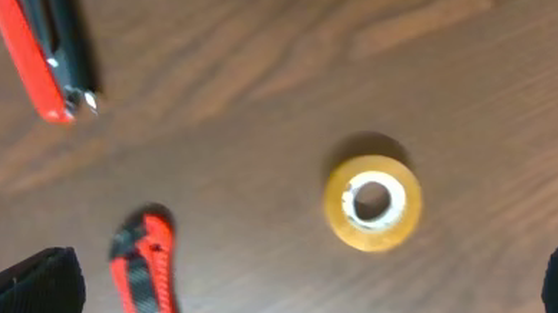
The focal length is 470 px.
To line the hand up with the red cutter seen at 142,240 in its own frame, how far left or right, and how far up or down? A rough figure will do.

9 centimeters left, 11 centimeters down.

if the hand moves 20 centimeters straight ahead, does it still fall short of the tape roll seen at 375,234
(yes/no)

No.

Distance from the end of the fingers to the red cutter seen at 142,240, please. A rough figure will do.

20 centimeters.

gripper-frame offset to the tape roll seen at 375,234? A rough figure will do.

4 centimeters right, 10 centimeters down, 14 centimeters forward.

